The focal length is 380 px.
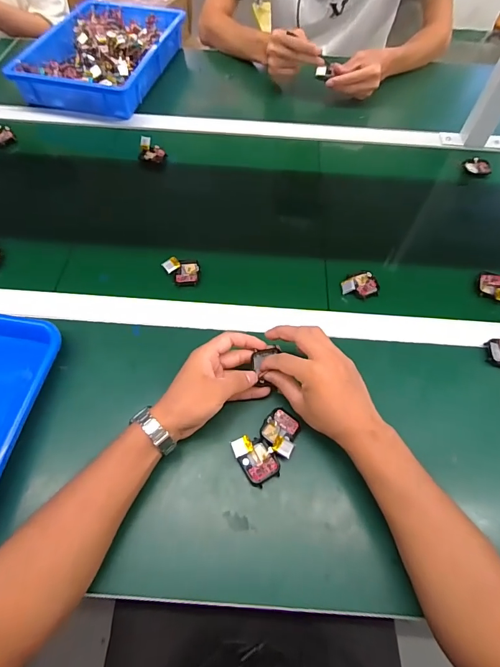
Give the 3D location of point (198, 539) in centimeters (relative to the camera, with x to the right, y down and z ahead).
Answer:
(-5.2, 20.8, 37.9)

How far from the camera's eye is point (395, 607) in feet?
1.141

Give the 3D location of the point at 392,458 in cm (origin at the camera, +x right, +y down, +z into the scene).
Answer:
(13.5, 11.9, 35.6)

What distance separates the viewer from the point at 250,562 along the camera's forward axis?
14.67 inches

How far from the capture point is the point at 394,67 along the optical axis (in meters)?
0.788

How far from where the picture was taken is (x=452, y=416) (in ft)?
1.522

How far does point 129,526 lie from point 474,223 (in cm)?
87.0

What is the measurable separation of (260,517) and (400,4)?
1141 mm

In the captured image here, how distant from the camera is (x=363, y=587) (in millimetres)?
359

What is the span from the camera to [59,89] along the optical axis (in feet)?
2.294

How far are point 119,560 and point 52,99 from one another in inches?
31.16

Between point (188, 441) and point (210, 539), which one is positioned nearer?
point (210, 539)

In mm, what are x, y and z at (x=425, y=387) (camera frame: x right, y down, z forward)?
(225, 69, 481)

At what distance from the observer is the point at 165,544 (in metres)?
0.373

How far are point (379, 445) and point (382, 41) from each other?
1055mm

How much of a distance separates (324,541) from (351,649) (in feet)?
0.905

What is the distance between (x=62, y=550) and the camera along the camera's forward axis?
316 millimetres

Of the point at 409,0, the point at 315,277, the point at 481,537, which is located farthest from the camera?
the point at 409,0

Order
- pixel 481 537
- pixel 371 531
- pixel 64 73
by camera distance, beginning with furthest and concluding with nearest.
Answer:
pixel 64 73, pixel 371 531, pixel 481 537

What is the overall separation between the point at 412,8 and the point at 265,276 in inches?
31.41

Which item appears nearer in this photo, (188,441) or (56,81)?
(188,441)

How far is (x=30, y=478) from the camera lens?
0.406 metres

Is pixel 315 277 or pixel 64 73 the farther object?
pixel 64 73
